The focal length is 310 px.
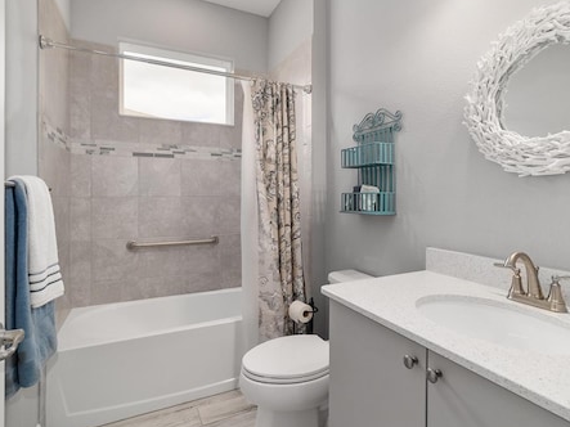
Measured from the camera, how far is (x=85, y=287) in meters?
2.35

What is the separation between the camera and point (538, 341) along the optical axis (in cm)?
92

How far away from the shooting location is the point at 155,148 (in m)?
2.52

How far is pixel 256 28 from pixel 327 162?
1607 millimetres

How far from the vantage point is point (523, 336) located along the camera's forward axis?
960 millimetres

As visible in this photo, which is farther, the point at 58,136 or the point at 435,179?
the point at 58,136

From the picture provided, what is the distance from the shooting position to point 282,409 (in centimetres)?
137

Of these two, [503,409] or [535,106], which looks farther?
[535,106]

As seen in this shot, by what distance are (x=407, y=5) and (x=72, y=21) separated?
234 cm

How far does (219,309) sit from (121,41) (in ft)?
7.55

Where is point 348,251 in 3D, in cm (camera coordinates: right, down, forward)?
(41, 24, 200)

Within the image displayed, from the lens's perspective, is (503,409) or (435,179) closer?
(503,409)

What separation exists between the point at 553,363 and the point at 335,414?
75 centimetres

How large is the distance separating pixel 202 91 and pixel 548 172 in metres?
2.58

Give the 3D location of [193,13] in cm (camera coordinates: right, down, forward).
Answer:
(-77, -171, 258)

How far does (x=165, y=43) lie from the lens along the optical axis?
8.23ft

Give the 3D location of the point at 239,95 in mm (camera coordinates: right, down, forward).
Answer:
(-408, -1090, 2803)

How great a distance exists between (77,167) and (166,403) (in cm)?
173

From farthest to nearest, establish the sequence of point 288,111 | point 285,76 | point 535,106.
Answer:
point 285,76 > point 288,111 > point 535,106

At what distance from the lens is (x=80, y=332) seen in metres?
2.14

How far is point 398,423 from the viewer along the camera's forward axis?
875 millimetres

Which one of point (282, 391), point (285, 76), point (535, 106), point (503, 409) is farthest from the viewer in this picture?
point (285, 76)

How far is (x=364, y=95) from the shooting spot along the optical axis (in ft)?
5.90
